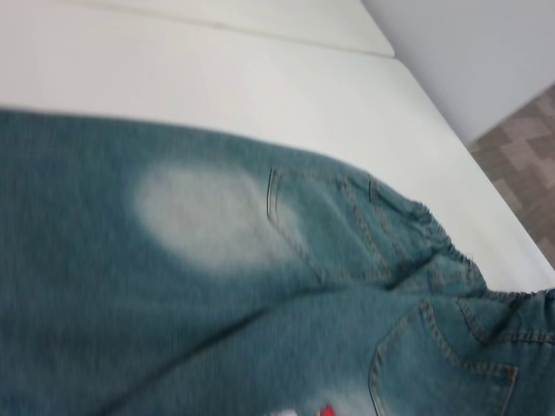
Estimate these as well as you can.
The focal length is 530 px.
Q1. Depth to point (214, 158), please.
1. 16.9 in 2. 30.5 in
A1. 1.

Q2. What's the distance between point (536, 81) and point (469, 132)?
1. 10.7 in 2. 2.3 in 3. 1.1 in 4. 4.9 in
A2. 4.

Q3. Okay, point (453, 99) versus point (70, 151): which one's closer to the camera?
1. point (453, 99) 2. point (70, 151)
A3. 2.

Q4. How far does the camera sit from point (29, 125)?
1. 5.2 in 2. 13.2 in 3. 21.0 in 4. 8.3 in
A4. 2.

